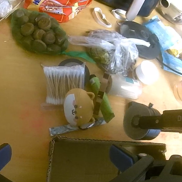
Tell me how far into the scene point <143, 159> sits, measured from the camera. It's roughly 9.0cm from the lens.
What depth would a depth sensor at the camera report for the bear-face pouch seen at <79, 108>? Maybe 27.1cm.
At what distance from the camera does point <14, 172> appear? Close to 24.1cm.
